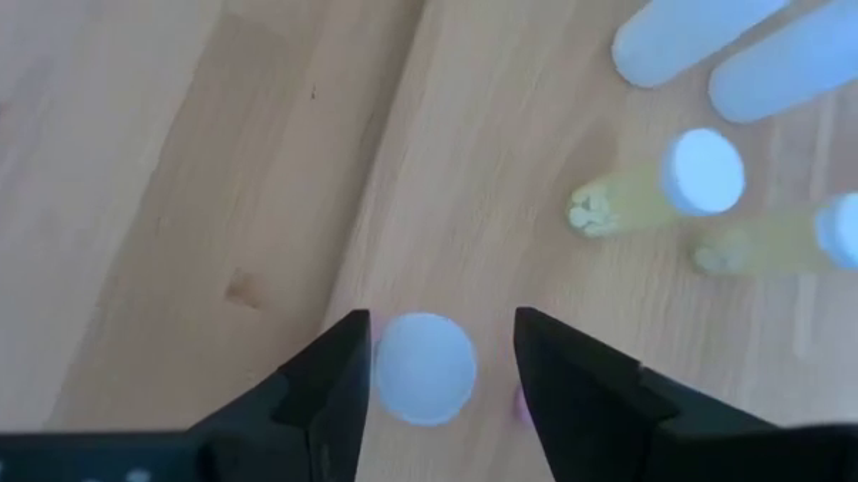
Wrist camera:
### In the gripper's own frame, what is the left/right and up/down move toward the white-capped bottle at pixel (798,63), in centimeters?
Shift 15.1 cm right and 6.3 cm up.

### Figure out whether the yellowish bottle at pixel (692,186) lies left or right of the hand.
It's right for the yellowish bottle at pixel (692,186).

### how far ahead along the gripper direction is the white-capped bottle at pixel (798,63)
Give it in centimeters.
Around 10.7 cm forward.

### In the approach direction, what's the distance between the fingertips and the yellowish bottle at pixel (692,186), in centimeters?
That'd be 4.1 cm.

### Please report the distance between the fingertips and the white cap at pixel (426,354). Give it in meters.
Looks like 0.007 m.

